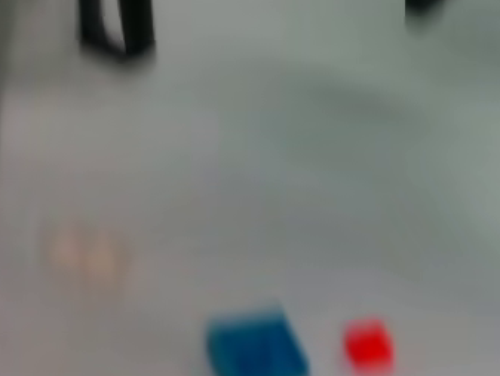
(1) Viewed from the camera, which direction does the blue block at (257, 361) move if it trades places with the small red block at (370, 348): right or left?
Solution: right
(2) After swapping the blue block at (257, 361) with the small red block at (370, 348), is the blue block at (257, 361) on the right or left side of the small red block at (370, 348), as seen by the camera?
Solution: right
